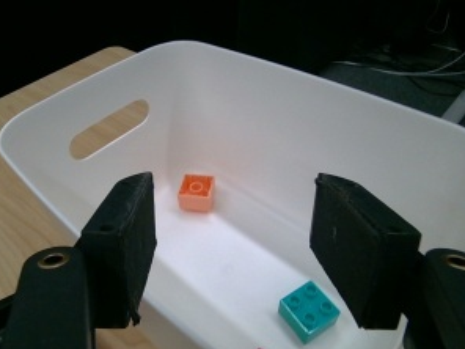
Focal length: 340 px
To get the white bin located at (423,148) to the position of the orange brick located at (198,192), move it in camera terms 5.5 inches left, 1.1 inches down and 5.0 inches forward.
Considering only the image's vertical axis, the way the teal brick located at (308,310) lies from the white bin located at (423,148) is down.
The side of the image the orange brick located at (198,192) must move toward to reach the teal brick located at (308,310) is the right.
